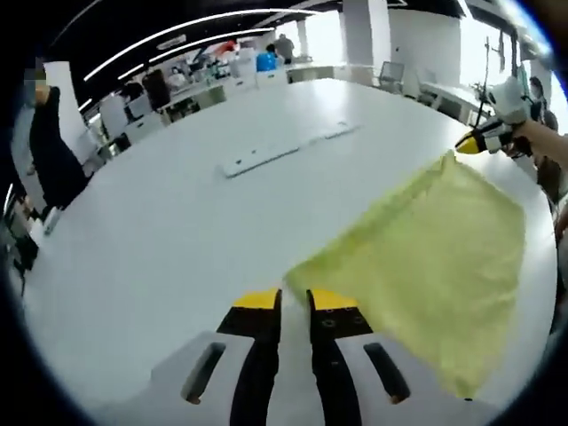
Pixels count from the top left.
Q: Are the camera and the spot at pixel (x=175, y=316) separated by more than 7cm? True or false?
A: True.
Q: Are the camera and the spot at pixel (x=153, y=215) separated by more than 9cm? True or false?
A: True.
Q: Are the camera and the spot at pixel (x=141, y=124) separated by more than 300cm? True or false?
A: False.
Q: Are the camera and the spot at pixel (x=207, y=292) separated by more than 20cm? True or false?
A: False.
Q: Are the camera and the spot at pixel (x=425, y=168) separated by more than 50cm? True or false?
A: False.
Q: Are the camera and the spot at pixel (x=232, y=258) separated by more than 40cm? True or false?
A: False.
